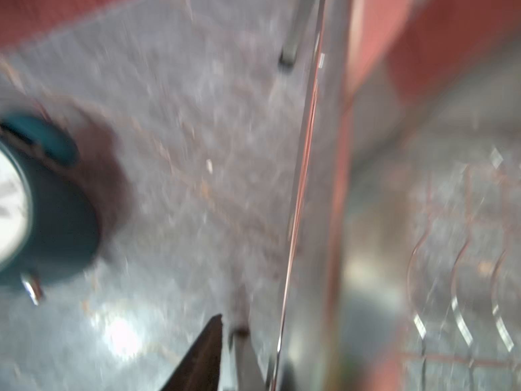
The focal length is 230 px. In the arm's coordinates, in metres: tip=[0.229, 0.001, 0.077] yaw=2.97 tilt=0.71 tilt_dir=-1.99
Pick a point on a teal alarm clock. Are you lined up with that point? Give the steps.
Teal alarm clock: pixel (7, 207)
Going straight down, the gripper lands at: (251, 296)
Gap right in the picture ≈ -0.115 m
Gap up in the picture ≈ 0.048 m
Picture right, in the arm's axes = (cos(yaw), sin(yaw)) = (cos(2.97), sin(2.97)) = (-0.985, 0.171)
Picture up, in the arm's axes = (-sin(yaw), cos(yaw)) = (-0.171, -0.985)
Move = gap right × picture right + gap up × picture up = -0.115 × (-0.985, 0.171) + 0.048 × (-0.171, -0.985) = (0.105, -0.067) m
New position = tip + move = (0.229, 0.001) + (0.105, -0.067) = (0.334, -0.066) m
Length of the move = √(0.105² + (-0.067)²) = 0.125 m
Lined up (within 0.02 m)? 0.125 ≥ 0.02, so no
